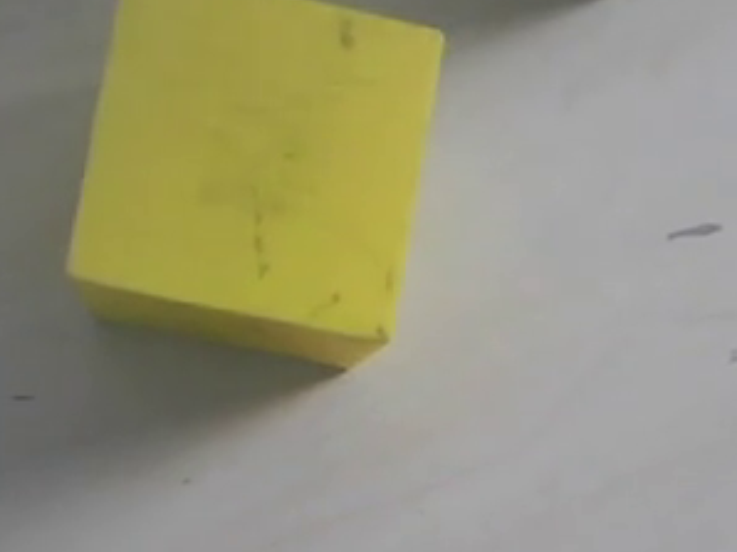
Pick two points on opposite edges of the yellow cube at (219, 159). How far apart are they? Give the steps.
Real span ≈ 6.1 cm
Edges: (91, 132), (416, 201)
Apparent span = √((416 - 91)² + (201 - 132)²) = 332 px
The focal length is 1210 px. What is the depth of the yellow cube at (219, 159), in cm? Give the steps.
Distance from the camera = focal length × real span / apparent span = 1210 × 6.1 / 332 = 22.2 cm
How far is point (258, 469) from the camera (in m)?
0.284
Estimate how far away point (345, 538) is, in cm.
28.6
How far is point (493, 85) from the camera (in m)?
0.296
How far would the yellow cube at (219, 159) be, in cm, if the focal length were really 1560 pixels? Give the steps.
Distance from the camera = focal length × real span / apparent span = 1560 × 6.1 / 332 = 28.7 cm
